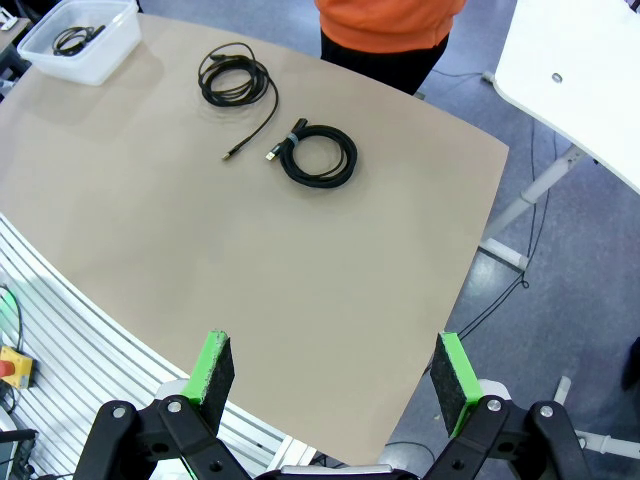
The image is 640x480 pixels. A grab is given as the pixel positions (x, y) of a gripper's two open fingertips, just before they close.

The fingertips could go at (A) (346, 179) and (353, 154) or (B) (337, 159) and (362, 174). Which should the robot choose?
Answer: B

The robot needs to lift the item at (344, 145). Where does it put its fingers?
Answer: [[312, 168], [359, 187]]

